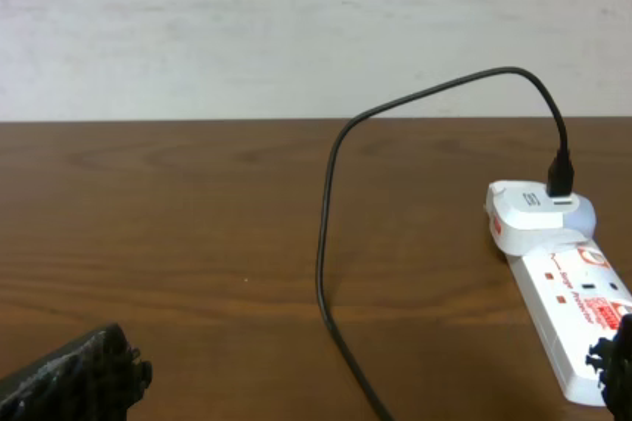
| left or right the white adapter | Right. |
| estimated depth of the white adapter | 29.7cm. |
